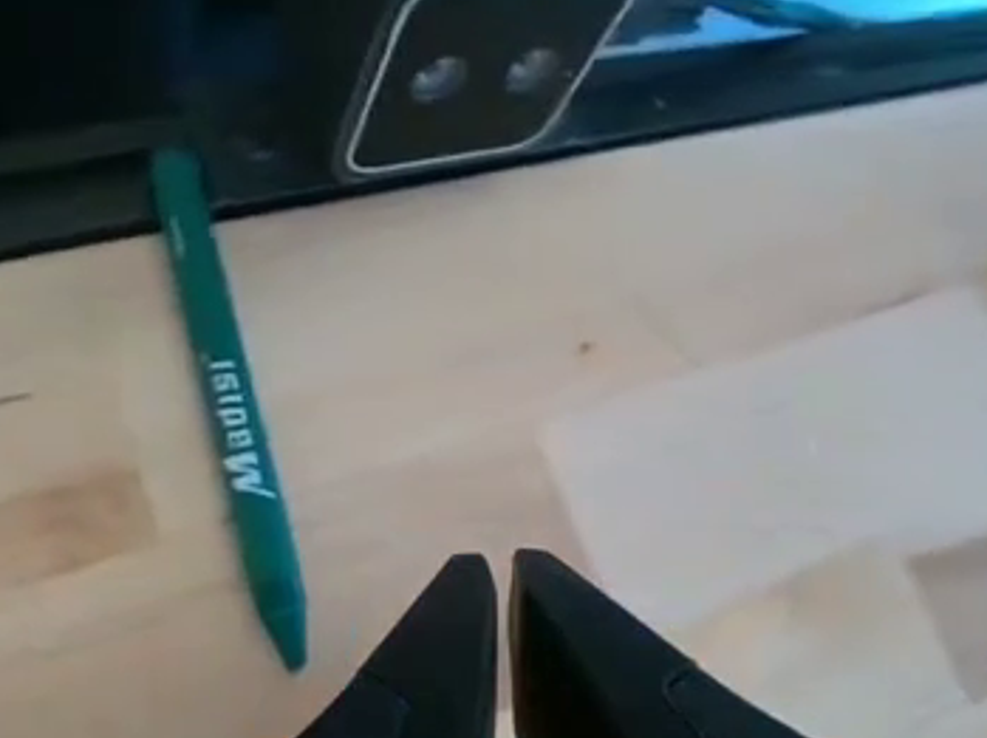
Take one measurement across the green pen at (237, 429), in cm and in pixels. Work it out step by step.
Actual span ≈ 9.0 cm
Edges: (170, 149), (296, 668)
Apparent span = √((296 - 170)² + (668 - 149)²) = 534 px
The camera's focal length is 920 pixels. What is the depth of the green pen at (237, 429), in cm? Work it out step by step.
Distance from the camera = focal length × actual span / apparent span = 920 × 9.0 / 534 = 15.5 cm
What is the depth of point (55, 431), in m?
0.141
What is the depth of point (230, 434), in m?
0.147
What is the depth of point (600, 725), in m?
0.065
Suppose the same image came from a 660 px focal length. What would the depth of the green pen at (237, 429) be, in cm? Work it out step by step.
Distance from the camera = focal length × actual span / apparent span = 660 × 9.0 / 534 = 11.1 cm
